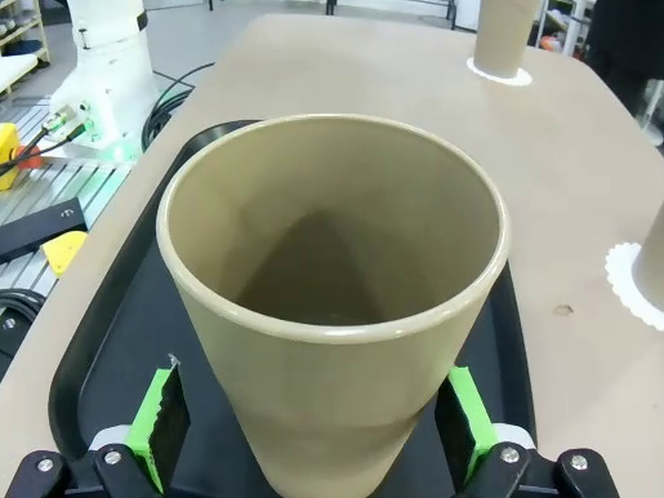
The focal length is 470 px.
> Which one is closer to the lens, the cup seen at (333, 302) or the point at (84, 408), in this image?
the cup seen at (333, 302)
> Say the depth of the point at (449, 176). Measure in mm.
122 millimeters
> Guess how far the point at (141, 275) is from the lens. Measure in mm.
299 millimeters
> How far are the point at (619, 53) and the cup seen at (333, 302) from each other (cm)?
209.7 centimeters
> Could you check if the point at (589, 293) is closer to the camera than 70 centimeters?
yes
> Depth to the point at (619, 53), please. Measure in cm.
162.6 centimeters
